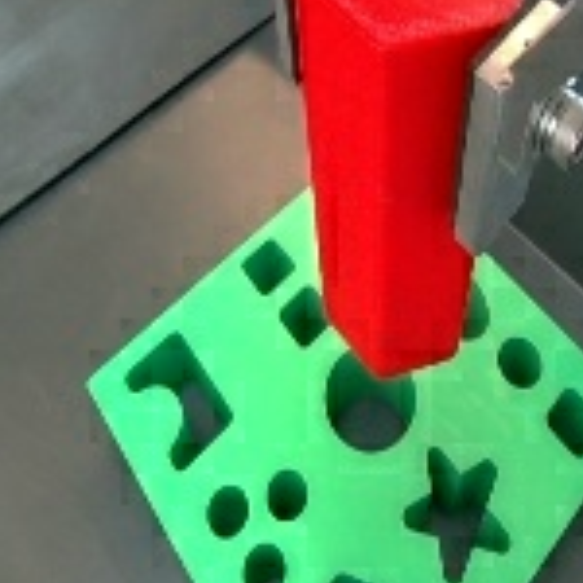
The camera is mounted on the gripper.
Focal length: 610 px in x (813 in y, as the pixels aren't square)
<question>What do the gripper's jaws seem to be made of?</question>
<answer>They seem to be made of metal.</answer>
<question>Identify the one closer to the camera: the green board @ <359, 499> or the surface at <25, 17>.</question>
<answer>the green board @ <359, 499></answer>
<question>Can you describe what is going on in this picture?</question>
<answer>A gripper is holding a red block with a pointed lower end above a green board. The board has cut-out holes in several shapes, including a star, circles and squares. It rests on a plain grey surface.</answer>
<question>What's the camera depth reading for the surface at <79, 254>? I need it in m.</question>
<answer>~0.483 metres</answer>
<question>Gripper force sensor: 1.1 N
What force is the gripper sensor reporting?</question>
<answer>The gripper force sensor reports 1.1 N.</answer>
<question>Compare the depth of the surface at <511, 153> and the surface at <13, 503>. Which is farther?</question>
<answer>the surface at <13, 503></answer>
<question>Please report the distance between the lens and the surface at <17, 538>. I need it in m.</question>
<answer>~0.388 metres</answer>
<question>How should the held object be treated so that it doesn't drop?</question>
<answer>Keep a firm, steady grip.</answer>
